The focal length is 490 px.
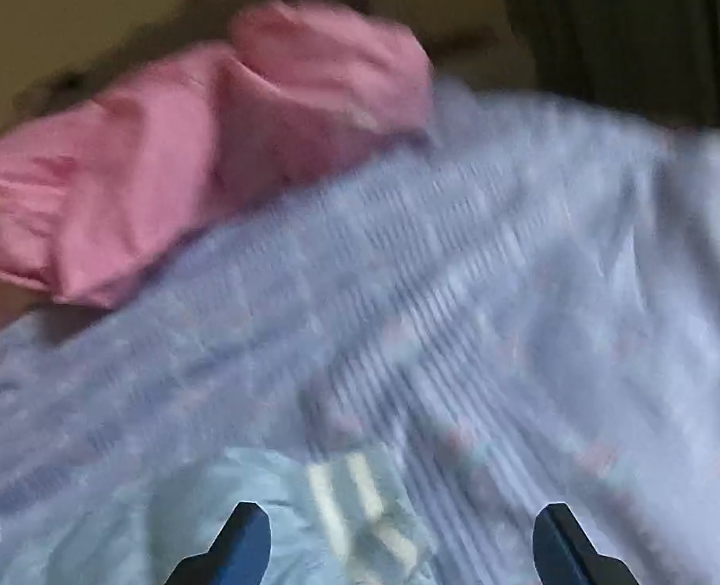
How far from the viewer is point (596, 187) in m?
0.357

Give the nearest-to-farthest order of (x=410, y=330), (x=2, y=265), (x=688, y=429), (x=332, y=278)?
(x=688, y=429), (x=410, y=330), (x=332, y=278), (x=2, y=265)

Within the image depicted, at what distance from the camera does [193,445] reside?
0.943 feet

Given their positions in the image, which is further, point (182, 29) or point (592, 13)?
point (182, 29)

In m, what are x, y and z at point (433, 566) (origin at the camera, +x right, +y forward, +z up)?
(0.030, 0.180, -0.114)

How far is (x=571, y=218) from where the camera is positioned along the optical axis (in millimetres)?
339

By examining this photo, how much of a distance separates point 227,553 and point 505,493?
5.73 inches

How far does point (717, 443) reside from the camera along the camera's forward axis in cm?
17.0

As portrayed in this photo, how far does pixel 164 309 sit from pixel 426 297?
205 millimetres

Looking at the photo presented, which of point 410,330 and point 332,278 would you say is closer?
point 410,330

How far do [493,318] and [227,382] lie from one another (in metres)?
0.179

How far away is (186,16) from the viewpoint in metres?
1.408

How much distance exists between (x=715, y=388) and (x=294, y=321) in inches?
10.58

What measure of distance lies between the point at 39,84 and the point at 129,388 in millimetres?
1725

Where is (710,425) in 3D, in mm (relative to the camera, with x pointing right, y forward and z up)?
(163, 178, -56)

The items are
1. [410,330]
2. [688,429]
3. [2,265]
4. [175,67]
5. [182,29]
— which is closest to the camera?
[688,429]

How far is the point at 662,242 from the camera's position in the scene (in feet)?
0.934

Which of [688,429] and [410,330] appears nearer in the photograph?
[688,429]

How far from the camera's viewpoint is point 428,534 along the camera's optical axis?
192mm

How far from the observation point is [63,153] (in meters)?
0.493

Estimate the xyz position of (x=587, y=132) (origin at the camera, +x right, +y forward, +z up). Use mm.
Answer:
(220, 432, 168)

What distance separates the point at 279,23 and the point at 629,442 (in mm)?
550

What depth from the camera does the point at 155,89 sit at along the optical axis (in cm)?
51.8
